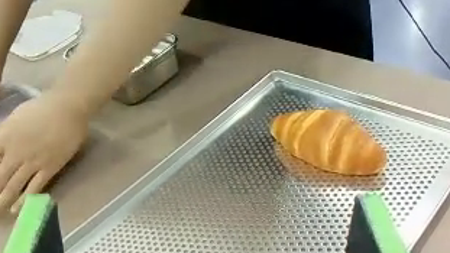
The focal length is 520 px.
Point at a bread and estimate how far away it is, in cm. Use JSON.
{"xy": [324, 138], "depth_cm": 52.7}
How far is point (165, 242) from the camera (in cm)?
51.6
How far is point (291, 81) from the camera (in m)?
0.70
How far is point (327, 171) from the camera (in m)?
0.54
